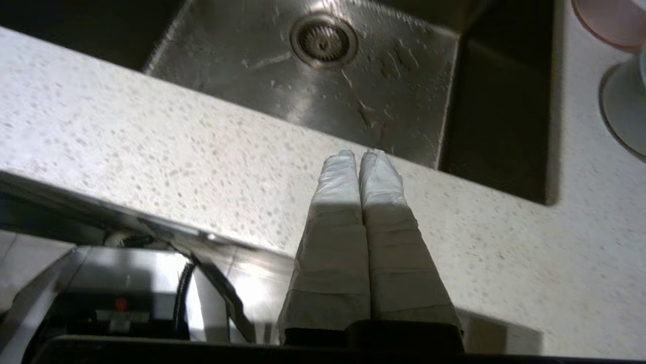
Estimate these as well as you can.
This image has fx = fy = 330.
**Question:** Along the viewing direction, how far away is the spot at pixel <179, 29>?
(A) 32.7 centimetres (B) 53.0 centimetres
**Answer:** B

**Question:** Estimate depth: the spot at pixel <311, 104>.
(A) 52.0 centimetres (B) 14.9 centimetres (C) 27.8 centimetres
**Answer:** A

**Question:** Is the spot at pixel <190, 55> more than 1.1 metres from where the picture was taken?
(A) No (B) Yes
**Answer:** A

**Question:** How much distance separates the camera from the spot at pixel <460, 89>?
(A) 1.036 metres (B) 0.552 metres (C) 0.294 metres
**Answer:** B

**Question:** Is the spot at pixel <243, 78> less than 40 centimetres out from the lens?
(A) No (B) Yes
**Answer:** A

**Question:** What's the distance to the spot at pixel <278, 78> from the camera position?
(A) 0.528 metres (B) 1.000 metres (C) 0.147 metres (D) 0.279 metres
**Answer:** A

